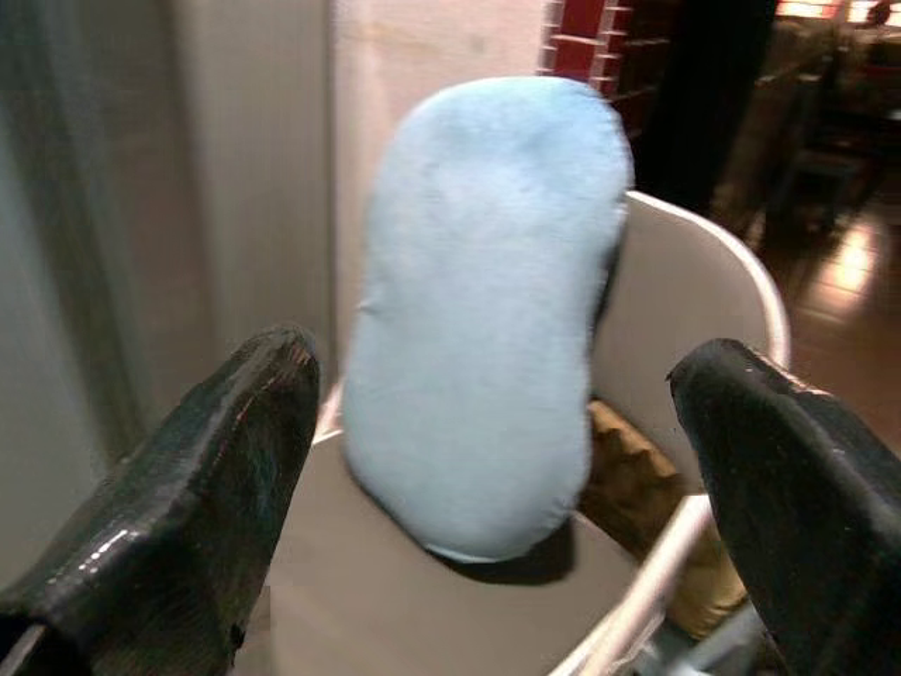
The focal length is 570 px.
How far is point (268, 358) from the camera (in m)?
0.085
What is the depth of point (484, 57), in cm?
61.7
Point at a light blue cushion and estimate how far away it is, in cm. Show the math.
Location: (479, 311)
Opposite edges: (446, 556), (517, 76)
Size in pixels = √((517 − 446)² + (556 − 76)²) = 485 px
Real size ≈ 43.3 cm
Distance from the camera = focal length × real size ÷ size in pixels = 570 × 43.3 ÷ 485 = 50.9 cm
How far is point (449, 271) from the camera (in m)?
0.498
